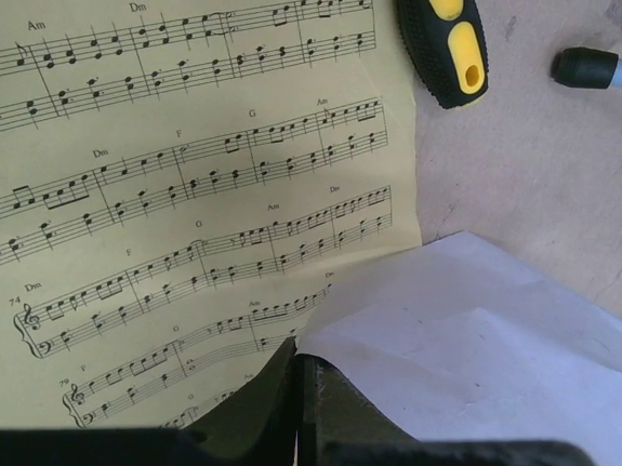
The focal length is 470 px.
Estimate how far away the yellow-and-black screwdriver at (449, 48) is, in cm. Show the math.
Real size ≈ 2.9 cm
Endpoints: (411, 57), (485, 41)
Size in the image = sqrt((485 - 411)^2 + (57 - 41)^2) = 76 px
Depth = focal length * real size / size in the image = 470 * 2.9 / 76 = 17.9 cm
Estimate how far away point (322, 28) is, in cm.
18.1
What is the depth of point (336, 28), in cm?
18.4
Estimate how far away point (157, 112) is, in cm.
16.8
